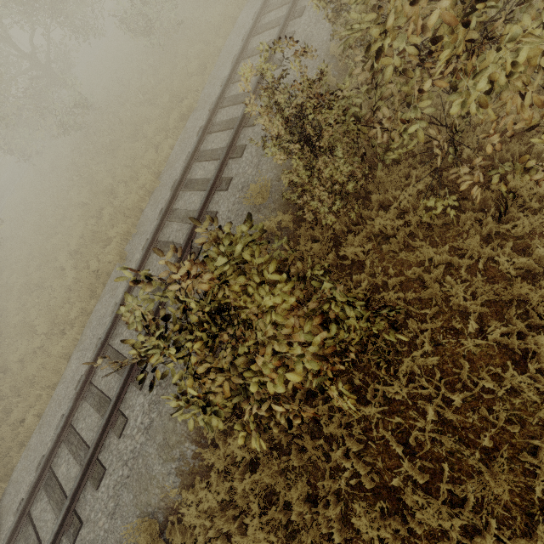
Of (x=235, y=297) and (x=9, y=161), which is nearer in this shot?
(x=235, y=297)

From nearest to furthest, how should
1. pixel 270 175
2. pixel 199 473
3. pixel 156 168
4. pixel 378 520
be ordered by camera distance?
pixel 378 520 → pixel 199 473 → pixel 270 175 → pixel 156 168

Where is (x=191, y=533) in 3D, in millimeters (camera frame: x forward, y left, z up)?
(4965, 1466, -4771)

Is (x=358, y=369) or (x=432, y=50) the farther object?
(x=358, y=369)

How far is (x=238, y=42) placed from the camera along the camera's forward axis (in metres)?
10.0

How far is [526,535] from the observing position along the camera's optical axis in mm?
3164

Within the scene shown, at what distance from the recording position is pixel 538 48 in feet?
8.18

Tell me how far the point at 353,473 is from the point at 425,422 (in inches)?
53.7

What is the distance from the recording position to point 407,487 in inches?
151

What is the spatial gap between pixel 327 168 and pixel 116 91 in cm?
1846

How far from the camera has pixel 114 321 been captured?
7.36m

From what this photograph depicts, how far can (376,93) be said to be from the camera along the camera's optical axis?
397 centimetres

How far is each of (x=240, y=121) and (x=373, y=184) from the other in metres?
4.53

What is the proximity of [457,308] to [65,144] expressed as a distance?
74.5ft

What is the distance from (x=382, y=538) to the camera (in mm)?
3771

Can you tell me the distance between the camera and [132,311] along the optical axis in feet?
11.3

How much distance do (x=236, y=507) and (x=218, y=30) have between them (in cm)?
1692

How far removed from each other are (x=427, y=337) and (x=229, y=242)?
3.35 meters

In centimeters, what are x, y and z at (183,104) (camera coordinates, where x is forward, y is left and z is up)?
(1027, 335, 630)

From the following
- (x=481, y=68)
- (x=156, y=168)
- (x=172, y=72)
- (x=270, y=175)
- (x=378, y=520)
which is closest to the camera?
(x=481, y=68)

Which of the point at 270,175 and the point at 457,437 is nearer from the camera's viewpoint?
the point at 457,437

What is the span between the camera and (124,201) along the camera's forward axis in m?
10.6

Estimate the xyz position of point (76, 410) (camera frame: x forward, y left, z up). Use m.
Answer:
(6.92, 4.96, -3.52)
